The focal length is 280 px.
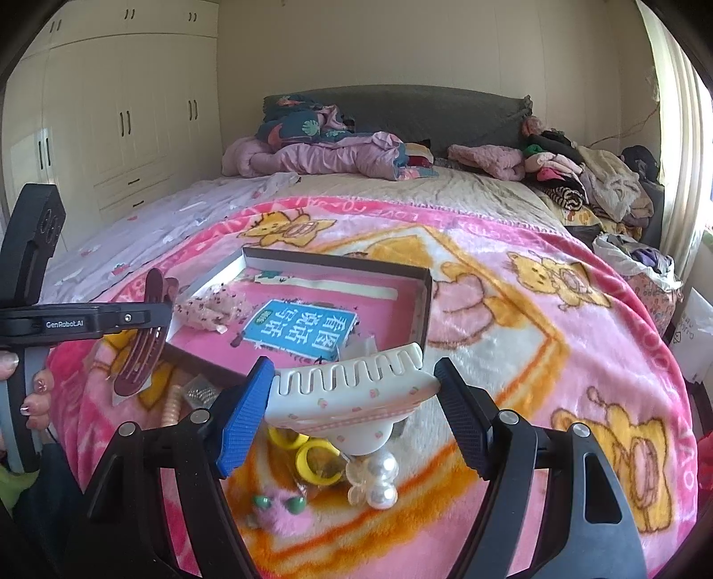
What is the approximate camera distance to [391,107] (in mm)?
1650

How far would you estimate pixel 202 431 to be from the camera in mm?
64

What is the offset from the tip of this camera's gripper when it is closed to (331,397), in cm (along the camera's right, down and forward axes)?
(-1.0, 0.4, -2.8)

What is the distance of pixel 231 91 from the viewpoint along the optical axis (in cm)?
203.7

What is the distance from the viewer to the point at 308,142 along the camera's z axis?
4.265 feet

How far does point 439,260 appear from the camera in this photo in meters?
0.456

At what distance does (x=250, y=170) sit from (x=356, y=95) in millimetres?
1050

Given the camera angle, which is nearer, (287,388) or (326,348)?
(287,388)

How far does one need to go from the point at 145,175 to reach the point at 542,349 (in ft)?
8.751

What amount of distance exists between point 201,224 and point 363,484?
2.512 feet

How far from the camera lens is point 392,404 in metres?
0.101

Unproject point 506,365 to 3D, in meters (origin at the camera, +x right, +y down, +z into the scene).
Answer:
(0.161, 0.077, 0.250)

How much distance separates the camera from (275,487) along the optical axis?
165mm

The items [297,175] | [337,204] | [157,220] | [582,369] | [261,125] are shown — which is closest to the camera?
[582,369]

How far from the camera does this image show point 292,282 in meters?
0.397

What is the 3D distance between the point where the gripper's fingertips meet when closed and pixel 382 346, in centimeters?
16.2

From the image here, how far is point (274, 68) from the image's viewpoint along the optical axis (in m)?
1.828

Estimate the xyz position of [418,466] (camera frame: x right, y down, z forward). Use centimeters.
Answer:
(5.0, 13.3, 17.5)

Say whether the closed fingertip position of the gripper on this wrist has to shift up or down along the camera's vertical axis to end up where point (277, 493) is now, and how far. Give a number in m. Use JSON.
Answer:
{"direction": "down", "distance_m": 0.099}

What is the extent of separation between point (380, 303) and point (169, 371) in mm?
272

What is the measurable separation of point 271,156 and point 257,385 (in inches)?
60.42

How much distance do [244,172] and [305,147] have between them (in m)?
0.405

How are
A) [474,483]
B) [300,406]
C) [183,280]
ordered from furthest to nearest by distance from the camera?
1. [183,280]
2. [474,483]
3. [300,406]

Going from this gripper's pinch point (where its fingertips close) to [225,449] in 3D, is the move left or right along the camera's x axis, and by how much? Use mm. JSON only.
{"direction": "left", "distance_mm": 38}

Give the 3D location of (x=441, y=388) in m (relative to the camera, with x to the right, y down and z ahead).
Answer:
(0.036, 0.039, 0.103)

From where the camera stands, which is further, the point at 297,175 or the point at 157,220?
the point at 297,175

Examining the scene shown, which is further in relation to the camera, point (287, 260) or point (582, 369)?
point (287, 260)
